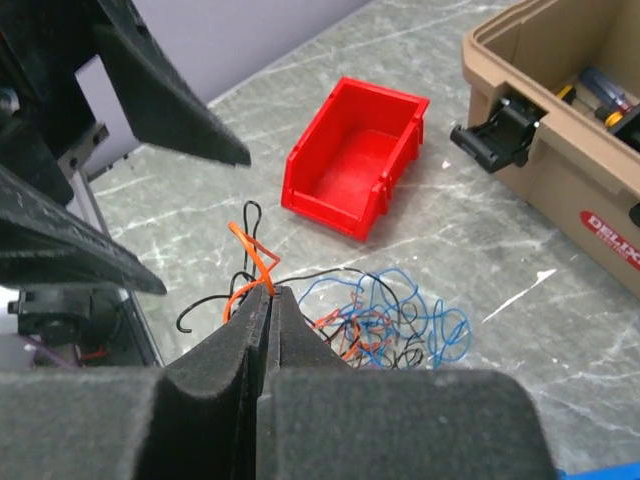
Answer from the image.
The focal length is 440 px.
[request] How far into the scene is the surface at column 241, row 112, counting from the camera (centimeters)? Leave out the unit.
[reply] 67.3
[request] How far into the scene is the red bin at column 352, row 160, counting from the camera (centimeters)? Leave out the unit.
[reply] 59.5
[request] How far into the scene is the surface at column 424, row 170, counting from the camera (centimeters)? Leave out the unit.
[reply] 57.1
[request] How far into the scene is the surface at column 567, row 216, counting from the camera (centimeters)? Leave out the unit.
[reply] 46.9
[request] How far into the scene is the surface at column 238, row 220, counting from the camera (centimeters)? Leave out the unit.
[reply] 58.6
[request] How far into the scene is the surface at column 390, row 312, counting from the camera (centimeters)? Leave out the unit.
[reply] 49.8
